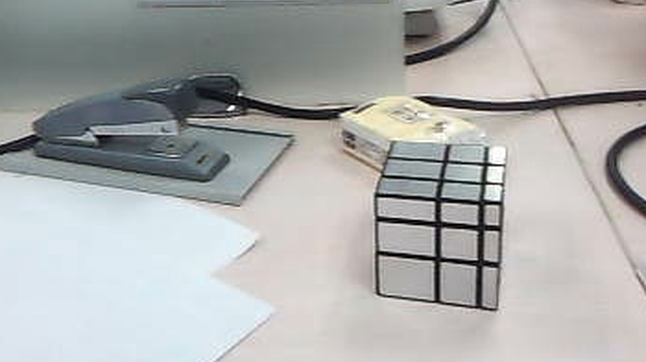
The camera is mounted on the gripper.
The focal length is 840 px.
- What's the depth to the silver cube? A rough figure will do.
- 384 mm
- Does the silver cube stretch wider than 100 mm?
- No
